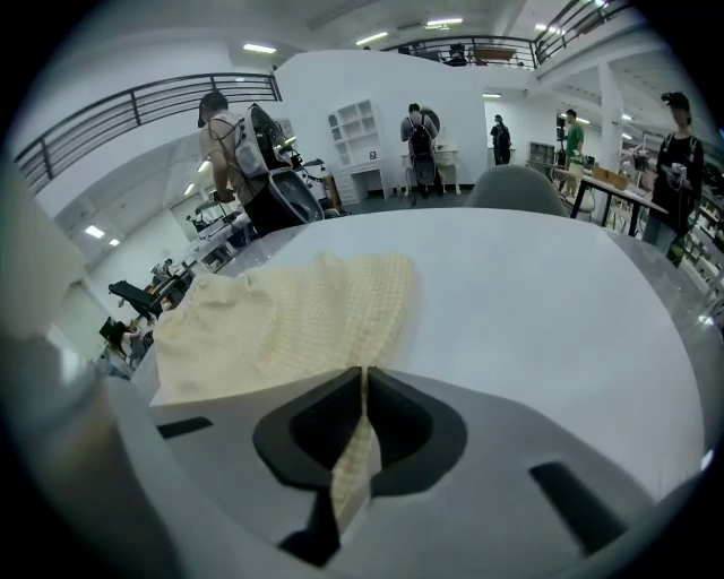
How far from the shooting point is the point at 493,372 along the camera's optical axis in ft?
0.348

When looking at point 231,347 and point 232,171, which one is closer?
point 231,347

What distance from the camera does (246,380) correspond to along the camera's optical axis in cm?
14.6

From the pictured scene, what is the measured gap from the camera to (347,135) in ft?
8.888

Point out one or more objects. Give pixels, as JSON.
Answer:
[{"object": "yellow fabric", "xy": [283, 317]}]

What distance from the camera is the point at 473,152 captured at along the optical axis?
222.1 cm

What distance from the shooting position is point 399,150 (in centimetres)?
267.0

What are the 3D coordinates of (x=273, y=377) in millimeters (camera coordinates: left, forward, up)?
(91, 146, -94)

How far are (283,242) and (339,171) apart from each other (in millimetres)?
3287

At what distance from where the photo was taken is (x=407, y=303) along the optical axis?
0.174 metres

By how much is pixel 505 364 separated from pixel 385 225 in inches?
11.86

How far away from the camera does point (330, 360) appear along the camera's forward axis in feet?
0.482

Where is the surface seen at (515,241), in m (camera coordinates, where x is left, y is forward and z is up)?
(-0.231, 0.207, 0.064)

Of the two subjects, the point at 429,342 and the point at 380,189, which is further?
the point at 380,189

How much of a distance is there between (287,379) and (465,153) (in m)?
3.693

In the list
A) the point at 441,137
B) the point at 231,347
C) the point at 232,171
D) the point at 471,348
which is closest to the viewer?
the point at 471,348

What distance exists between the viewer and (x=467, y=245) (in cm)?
22.6

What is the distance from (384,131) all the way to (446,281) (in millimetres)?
3629
